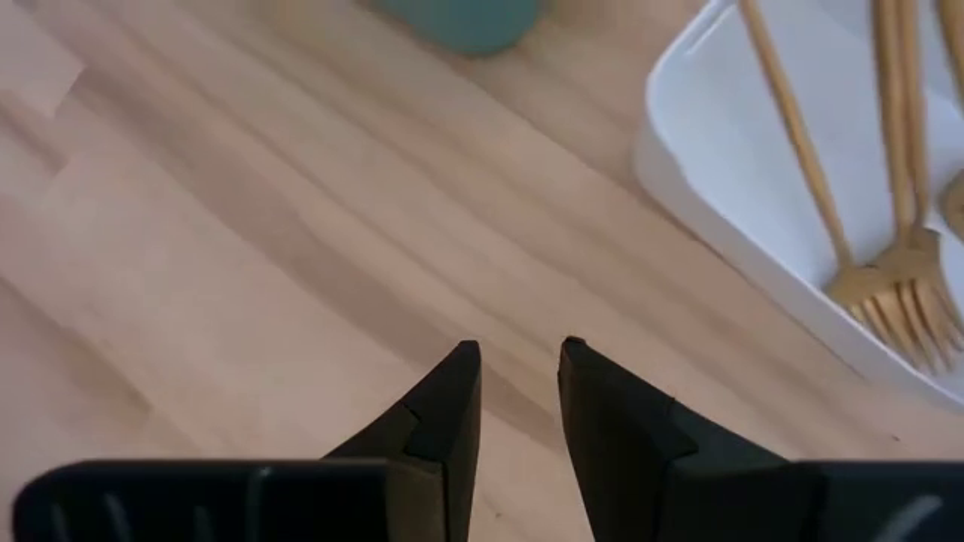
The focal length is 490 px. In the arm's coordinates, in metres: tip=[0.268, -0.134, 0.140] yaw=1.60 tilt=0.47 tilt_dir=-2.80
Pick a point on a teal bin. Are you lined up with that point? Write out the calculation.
Teal bin: at (476, 27)
Where the gripper would land: (542, 332)
Gap right in the image ≈ -0.030 m
Gap up in the image ≈ 0.155 m
Image right, in the arm's axes = (cos(yaw), sin(yaw)) = (cos(1.60), sin(1.60)) = (-0.029, 1.000)
Image up, in the arm's axes = (-sin(yaw), cos(yaw)) = (-1.000, -0.029)
Move = gap right × image right + gap up × image up = -0.030 × (-0.029, 1.000) + 0.155 × (-1.000, -0.029) = (-0.154, -0.034) m
New position = tip + move = (0.268, -0.134) + (-0.154, -0.034) = (0.114, -0.168) m
Distance to move = √((-0.154)² + (-0.034)²) = 0.158 m
Lined up (within 0.02 m)? 0.158 ≥ 0.02, so no
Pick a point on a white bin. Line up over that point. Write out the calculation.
White bin: at (717, 167)
Where the gripper would land: (542, 332)
Gap right in the image ≈ 0.087 m
Gap up in the image ≈ 0.081 m
Image right, in the arm's axes = (cos(yaw), sin(yaw)) = (cos(1.60), sin(1.60)) = (-0.029, 1.000)
Image up, in the arm's axes = (-sin(yaw), cos(yaw)) = (-1.000, -0.029)
Move = gap right × image right + gap up × image up = 0.087 × (-0.029, 1.000) + 0.081 × (-1.000, -0.029) = (-0.084, 0.085) m
New position = tip + move = (0.268, -0.134) + (-0.084, 0.085) = (0.184, -0.049) m
Distance to move = √((-0.084)² + 0.085²) = 0.120 m
Lined up already (within 0.02 m)? 0.120 ≥ 0.02, so no
